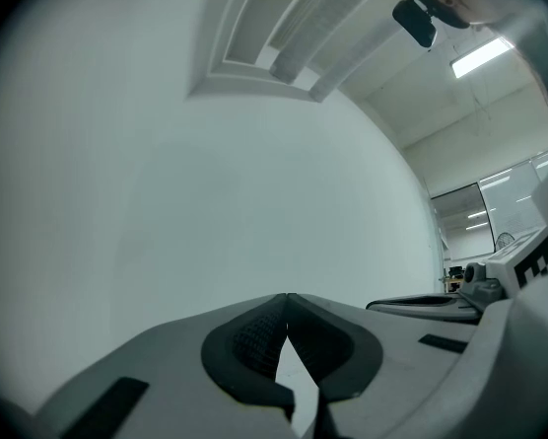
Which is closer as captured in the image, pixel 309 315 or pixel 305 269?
pixel 309 315

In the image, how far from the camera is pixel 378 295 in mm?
523

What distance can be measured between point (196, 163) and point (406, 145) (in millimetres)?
3952

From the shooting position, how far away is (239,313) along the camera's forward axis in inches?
2.95

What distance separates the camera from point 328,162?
0.579m

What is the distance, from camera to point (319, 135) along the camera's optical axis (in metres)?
0.615

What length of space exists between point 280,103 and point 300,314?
0.740 metres

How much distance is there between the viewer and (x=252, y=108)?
0.472 m

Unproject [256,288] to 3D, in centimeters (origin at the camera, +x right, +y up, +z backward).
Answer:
(-4.1, -15.8, -32.1)

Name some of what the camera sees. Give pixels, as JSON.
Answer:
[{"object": "ceiling light", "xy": [481, 59]}]

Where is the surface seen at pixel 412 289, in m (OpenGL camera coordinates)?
(0.983, -0.503, -0.747)

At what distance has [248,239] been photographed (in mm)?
346

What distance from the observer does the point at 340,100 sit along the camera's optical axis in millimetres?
964

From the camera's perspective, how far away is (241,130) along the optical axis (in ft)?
1.384

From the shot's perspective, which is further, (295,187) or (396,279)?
(396,279)

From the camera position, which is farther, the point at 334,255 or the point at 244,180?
the point at 334,255

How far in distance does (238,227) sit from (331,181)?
0.411 metres

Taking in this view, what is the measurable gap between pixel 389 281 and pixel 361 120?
1.294 metres
